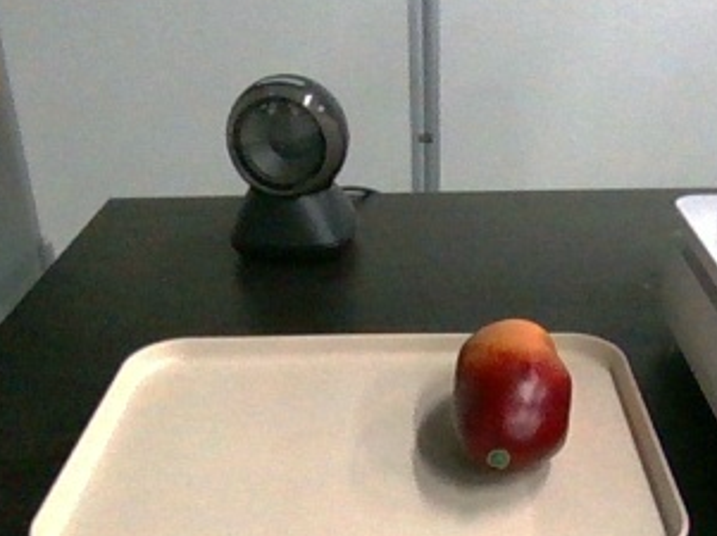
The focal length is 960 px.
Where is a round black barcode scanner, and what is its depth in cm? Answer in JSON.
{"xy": [289, 160], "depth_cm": 72.8}
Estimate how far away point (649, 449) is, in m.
0.495
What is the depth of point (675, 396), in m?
0.556
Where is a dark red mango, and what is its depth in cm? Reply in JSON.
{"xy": [515, 394], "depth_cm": 46.5}
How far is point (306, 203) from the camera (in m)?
0.742
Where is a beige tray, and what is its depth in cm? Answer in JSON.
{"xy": [263, 475], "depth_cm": 50.0}
